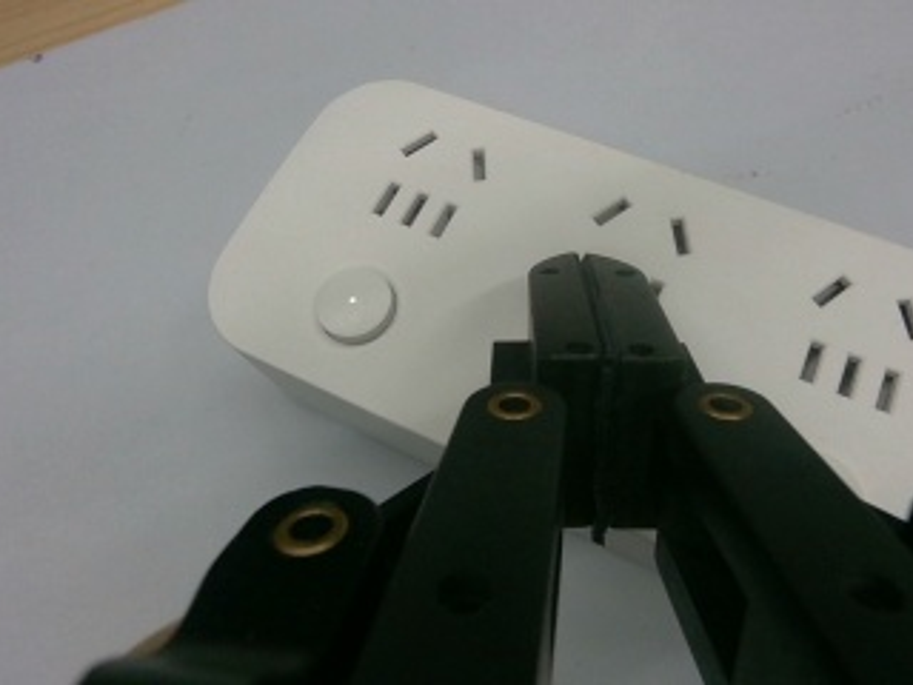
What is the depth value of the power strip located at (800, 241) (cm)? 11.9 centimetres
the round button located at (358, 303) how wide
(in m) 0.015 metres
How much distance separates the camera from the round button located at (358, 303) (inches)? 4.6 inches
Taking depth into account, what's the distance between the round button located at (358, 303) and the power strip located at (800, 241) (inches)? 3.4 inches
